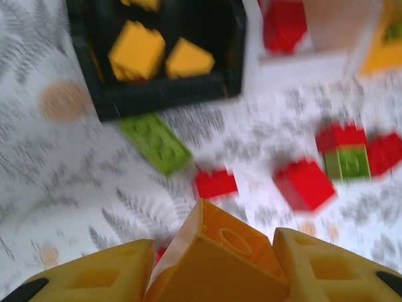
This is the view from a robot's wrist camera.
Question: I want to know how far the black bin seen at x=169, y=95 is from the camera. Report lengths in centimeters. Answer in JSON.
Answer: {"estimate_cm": 20.7}

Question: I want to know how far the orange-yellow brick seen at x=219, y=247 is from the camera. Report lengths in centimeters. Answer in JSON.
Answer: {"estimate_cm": 6.4}

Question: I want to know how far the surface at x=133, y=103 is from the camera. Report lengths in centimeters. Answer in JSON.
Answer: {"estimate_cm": 20.2}

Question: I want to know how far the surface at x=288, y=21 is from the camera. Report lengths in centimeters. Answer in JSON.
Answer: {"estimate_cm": 24.4}

